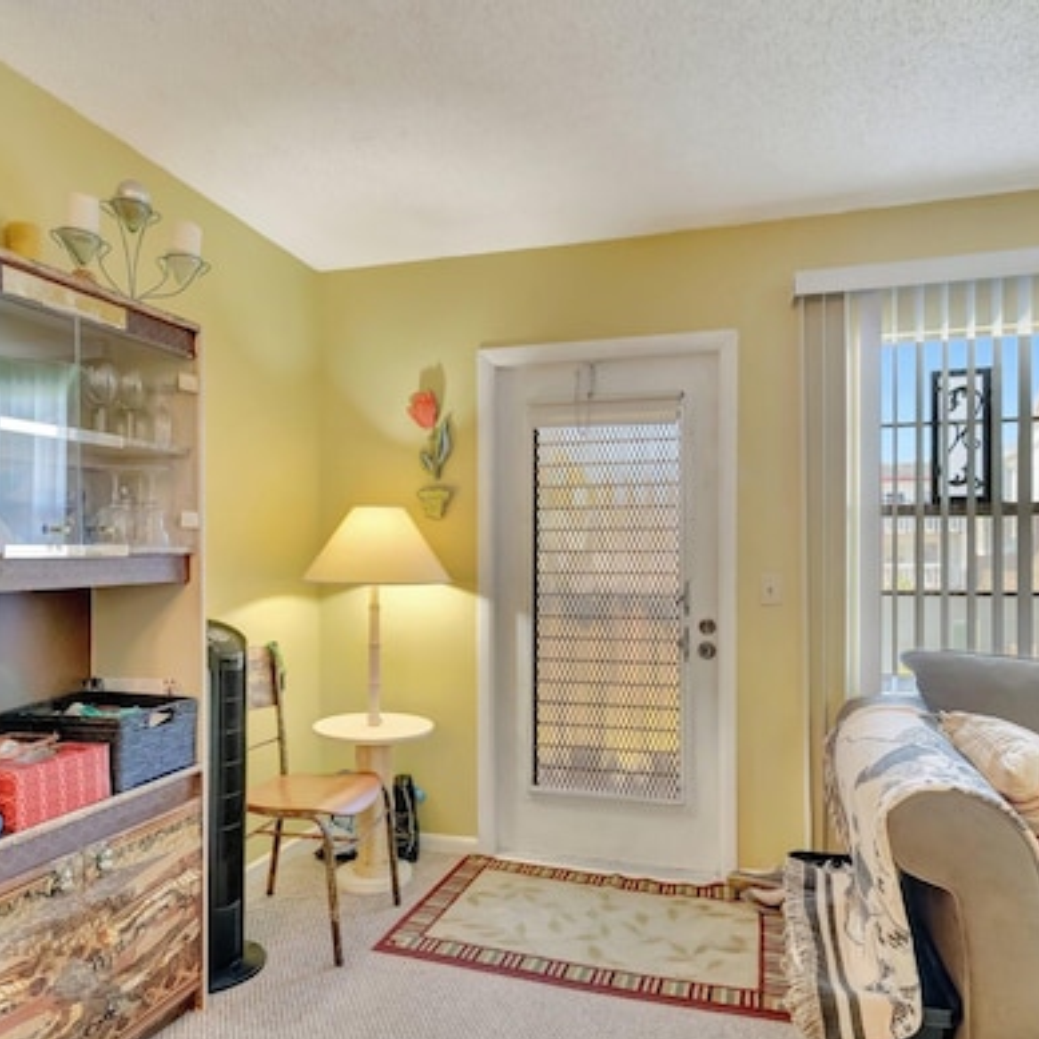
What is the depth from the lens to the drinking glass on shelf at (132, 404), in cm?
199.8
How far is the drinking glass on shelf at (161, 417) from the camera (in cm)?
204.7
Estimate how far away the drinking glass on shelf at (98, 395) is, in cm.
191.2
